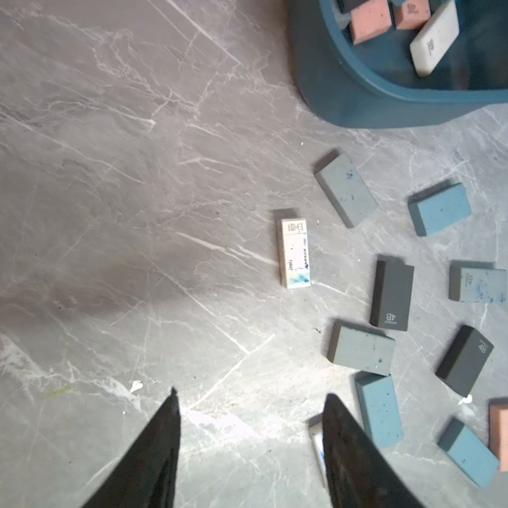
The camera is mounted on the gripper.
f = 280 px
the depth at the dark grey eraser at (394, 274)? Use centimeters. Somewhere near 20.3cm.
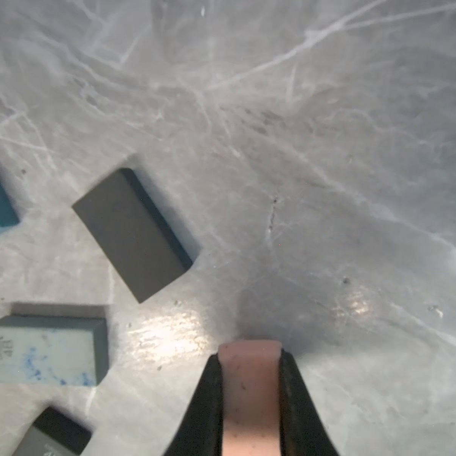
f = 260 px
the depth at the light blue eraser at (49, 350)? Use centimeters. Somewhere near 10.6cm.
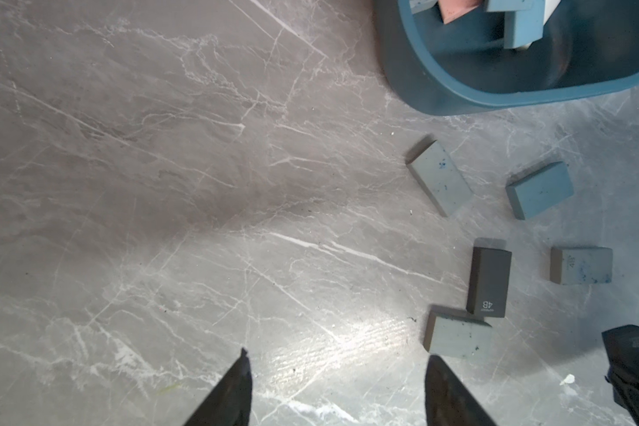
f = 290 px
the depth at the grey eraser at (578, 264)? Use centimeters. Somewhere near 21.6cm.
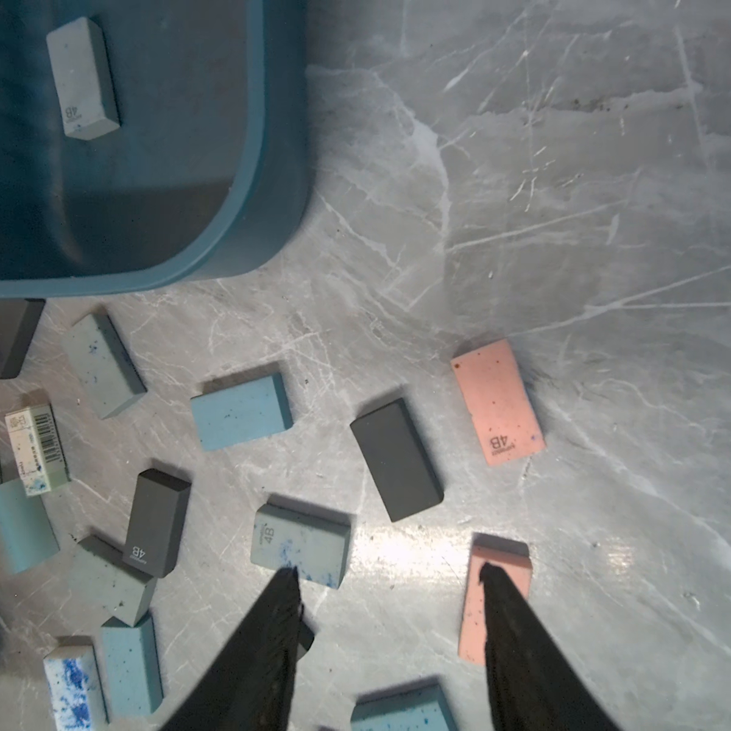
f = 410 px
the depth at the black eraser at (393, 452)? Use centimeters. Somewhere near 17.7cm.
